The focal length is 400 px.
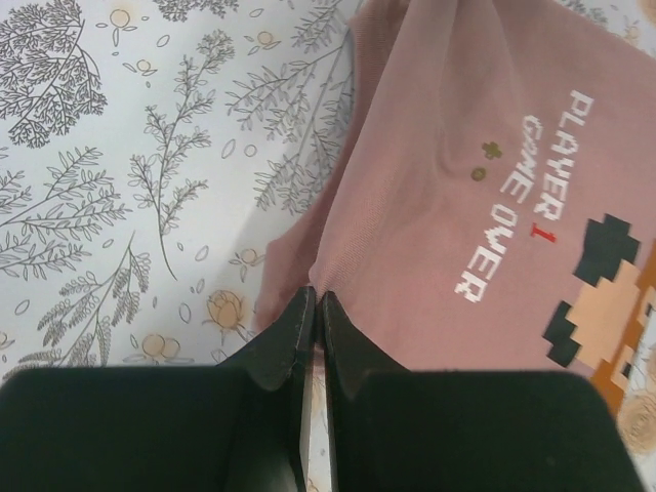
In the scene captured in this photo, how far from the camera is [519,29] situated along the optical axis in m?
0.22

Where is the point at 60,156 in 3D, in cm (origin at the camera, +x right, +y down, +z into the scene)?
(-12.4, -4.5, 19.0)

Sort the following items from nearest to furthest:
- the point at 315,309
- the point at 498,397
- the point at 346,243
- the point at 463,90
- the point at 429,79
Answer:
the point at 498,397, the point at 315,309, the point at 346,243, the point at 429,79, the point at 463,90

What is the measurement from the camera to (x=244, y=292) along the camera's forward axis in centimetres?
20.8

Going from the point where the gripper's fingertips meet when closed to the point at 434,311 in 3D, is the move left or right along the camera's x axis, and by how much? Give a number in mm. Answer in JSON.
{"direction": "right", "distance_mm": 57}

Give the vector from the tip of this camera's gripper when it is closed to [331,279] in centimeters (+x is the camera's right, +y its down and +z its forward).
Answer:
(0.6, -0.7, 0.6)

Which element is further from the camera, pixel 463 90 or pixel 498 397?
pixel 463 90

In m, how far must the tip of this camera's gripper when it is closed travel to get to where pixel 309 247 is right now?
0.07

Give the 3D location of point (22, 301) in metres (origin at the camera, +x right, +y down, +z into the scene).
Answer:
(-0.139, 0.024, 0.185)

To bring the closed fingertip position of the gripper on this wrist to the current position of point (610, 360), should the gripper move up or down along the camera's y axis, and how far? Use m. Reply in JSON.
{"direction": "down", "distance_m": 0.038}

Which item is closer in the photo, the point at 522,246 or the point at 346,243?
the point at 346,243

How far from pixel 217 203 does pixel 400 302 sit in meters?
0.10

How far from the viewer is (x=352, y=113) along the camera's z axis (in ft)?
0.73

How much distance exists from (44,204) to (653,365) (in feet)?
1.23

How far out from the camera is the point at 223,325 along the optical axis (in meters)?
0.20

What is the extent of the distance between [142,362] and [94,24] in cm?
16.8

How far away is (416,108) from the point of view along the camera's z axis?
18.2 cm

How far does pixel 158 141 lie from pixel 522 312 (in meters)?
0.20

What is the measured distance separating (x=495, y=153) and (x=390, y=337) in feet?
0.36

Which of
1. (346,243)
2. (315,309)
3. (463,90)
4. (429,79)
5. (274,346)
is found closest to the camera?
(274,346)

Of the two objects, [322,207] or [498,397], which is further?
[322,207]

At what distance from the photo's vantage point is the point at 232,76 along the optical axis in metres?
0.21

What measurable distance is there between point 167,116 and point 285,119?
2.36 inches

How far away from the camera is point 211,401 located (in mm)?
32

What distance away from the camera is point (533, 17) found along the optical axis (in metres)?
0.22

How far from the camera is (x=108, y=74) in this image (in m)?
0.20

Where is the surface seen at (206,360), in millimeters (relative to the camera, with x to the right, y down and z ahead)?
(-57, 56, 202)
